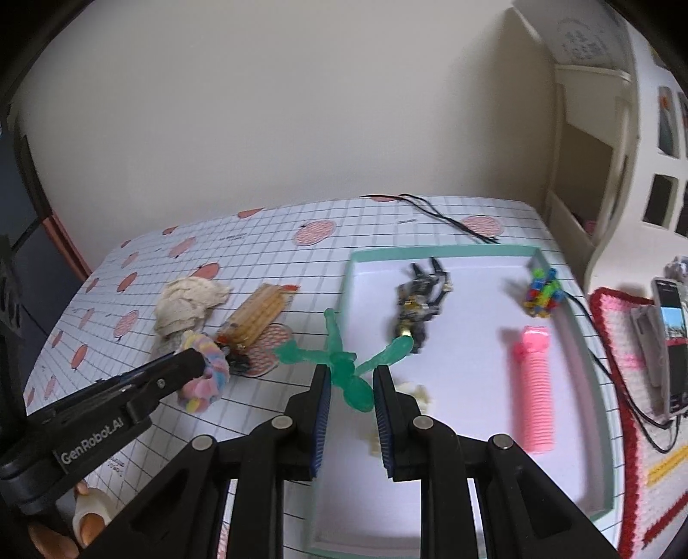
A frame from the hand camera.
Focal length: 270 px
Question: Which sits in front relative to the camera, the spot at x=409, y=371 or the spot at x=306, y=336?
Answer: the spot at x=409, y=371

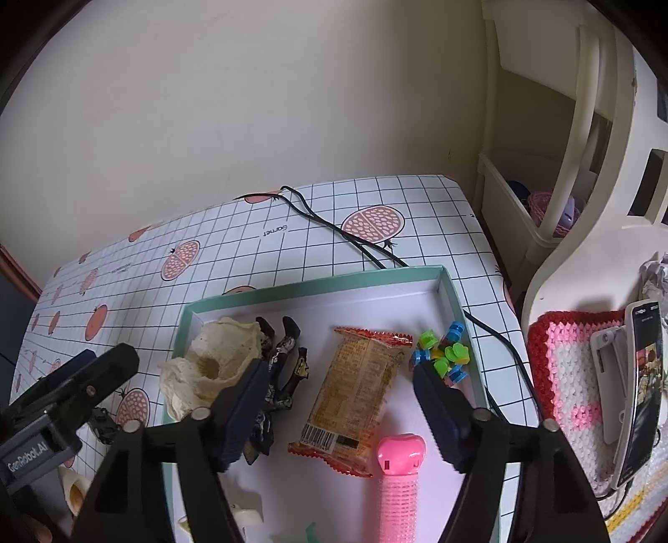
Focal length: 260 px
Question: Which sits in front relative to the camera, the spot at x=449, y=229 or the spot at x=400, y=461?
Answer: the spot at x=400, y=461

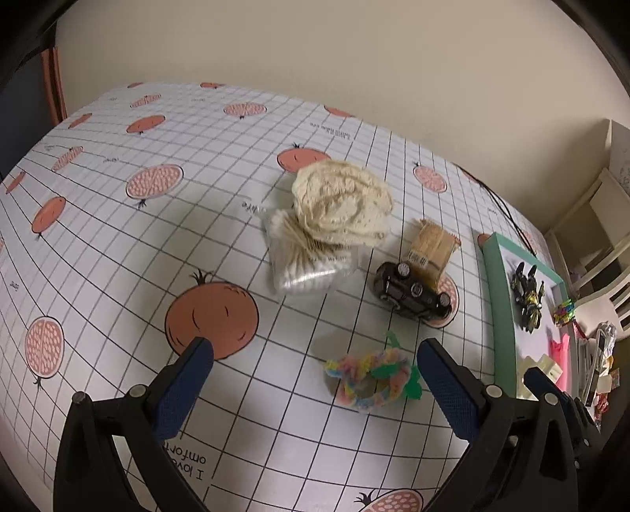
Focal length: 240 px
Question: Which sits in front relative to the camera, the spot at x=240, y=127 or the spot at x=397, y=460?
Answer: the spot at x=397, y=460

